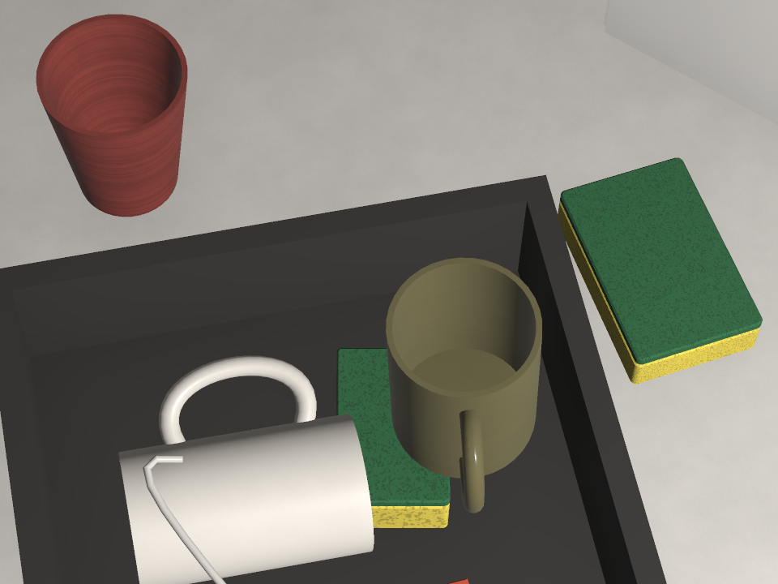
- I'd like the distance from the camera to the sponge at column 658, row 270.
A: 56.4 centimeters B: 116.3 centimeters C: 167.1 centimeters D: 81.0 centimeters
- B
- depth of the cup at column 117, row 96
A: 440.3 centimeters B: 230.5 centimeters C: 841.1 centimeters D: 120.6 centimeters
- D
- What's the camera depth reading for point column 485, row 11?
A: 266.2 centimeters B: 30.0 centimeters C: 62.1 centimeters D: 128.6 centimeters
- D
- how far the sponge at column 658, row 270 from the cup at column 117, row 96
A: 31.8 centimeters B: 52.5 centimeters
- A
- Let me check the distance from the mug at column 463, row 350 to point column 114, row 210.
A: 45.0 centimeters B: 63.8 centimeters C: 31.8 centimeters D: 22.4 centimeters
- D
- Say the depth of the mug at column 463, row 350.
A: 111.9 centimeters B: 60.8 centimeters
- A
- Kindly provide the distance between point column 485, row 11 and point column 83, row 398.
A: 17.5 centimeters B: 34.5 centimeters
- B
